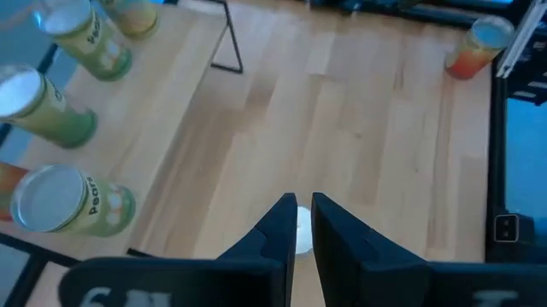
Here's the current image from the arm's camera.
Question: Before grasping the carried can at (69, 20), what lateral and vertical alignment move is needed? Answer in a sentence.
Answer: 264 mm left and 98 mm up should do it.

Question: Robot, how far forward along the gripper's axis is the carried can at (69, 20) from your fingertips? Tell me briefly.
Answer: Roughly 275 mm ahead of the tips.

